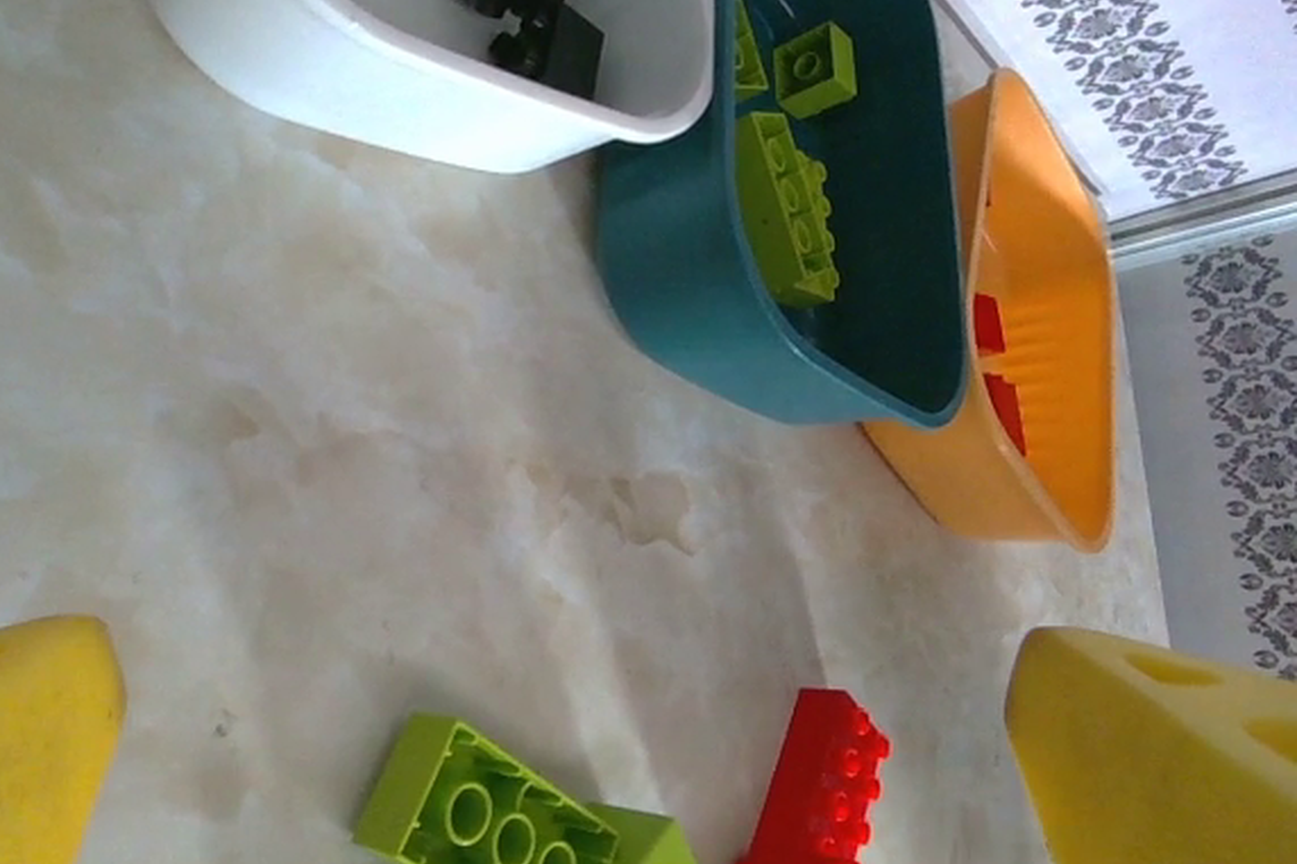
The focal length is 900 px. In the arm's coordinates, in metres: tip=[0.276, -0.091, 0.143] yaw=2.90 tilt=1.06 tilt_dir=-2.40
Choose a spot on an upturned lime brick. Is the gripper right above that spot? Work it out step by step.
Upturned lime brick: at (493, 824)
Spot straight below the gripper: (113, 664)
Gap right in the picture ≈ 0.084 m
Gap up in the picture ≈ -0.035 m
Picture right, in the arm's axes = (cos(yaw), sin(yaw)) = (cos(2.90), sin(2.90)) = (-0.971, 0.239)
Picture up, in the arm's axes = (-sin(yaw), cos(yaw)) = (-0.239, -0.971)
Move = gap right × picture right + gap up × picture up = 0.084 × (-0.971, 0.239) + (-0.035) × (-0.239, -0.971) = (-0.073, 0.054) m
Target = tip + move = (0.276, -0.091) + (-0.073, 0.054) = (0.203, -0.037) m
Distance to move = √((-0.073)² + 0.054²) = 0.091 m
Lined up (within 0.02 m)? 0.091 ≥ 0.02, so no
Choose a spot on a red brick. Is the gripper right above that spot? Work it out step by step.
Red brick: at (817, 790)
Spot straight below the gripper: (113, 664)
Gap right in the picture ≈ 0.231 m
Gap up in the picture ≈ -0.038 m
Picture right, in the arm's axes = (cos(yaw), sin(yaw)) = (cos(2.90), sin(2.90)) = (-0.971, 0.239)
Picture up, in the arm's axes = (-sin(yaw), cos(yaw)) = (-0.239, -0.971)
Move = gap right × picture right + gap up × picture up = 0.231 × (-0.971, 0.239) + (-0.038) × (-0.239, -0.971) = (-0.215, 0.092) m
Target = tip + move = (0.276, -0.091) + (-0.215, 0.092) = (0.061, 0.001) m
Distance to move = √((-0.215)² + 0.092²) = 0.234 m
Lined up (within 0.02 m)? 0.234 ≥ 0.02, so no
